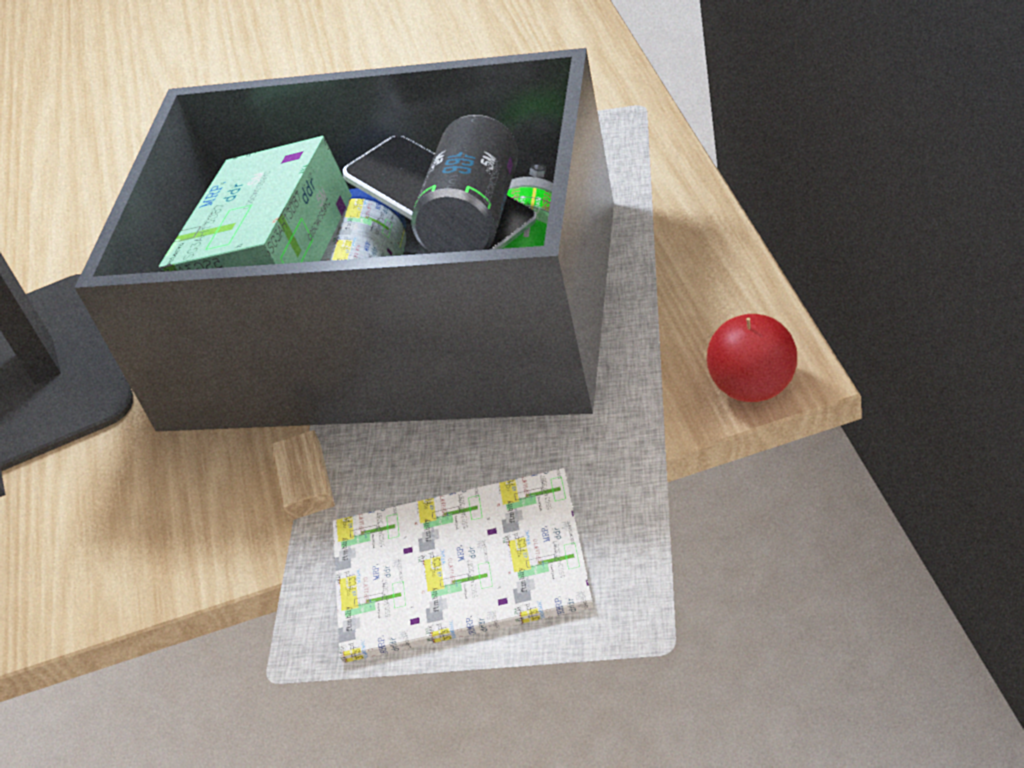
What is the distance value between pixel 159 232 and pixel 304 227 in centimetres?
14.3

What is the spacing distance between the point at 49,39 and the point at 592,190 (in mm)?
875

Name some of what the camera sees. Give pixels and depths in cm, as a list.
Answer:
- box [265,211]: 112.3 cm
- can [466,186]: 106.2 cm

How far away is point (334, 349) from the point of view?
1.10 meters

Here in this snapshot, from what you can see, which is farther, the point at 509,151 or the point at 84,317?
the point at 84,317

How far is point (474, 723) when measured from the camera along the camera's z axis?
2020 millimetres

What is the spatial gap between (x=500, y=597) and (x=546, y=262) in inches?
9.54

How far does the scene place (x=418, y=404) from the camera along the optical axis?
3.718 feet

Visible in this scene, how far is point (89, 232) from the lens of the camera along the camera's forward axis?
141.8cm

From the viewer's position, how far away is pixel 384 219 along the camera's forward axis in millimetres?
1228

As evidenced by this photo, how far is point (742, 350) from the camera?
105.1 centimetres

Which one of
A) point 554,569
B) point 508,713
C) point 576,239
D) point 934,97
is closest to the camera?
point 554,569

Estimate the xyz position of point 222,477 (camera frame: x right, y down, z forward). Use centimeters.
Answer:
(-23.8, 7.7, 114.7)

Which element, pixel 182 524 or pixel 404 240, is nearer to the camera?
pixel 182 524

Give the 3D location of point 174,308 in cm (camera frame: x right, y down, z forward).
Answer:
(-26.2, -5.9, 108.3)

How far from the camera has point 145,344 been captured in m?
1.12

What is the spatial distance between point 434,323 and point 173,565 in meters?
0.28

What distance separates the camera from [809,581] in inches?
81.77
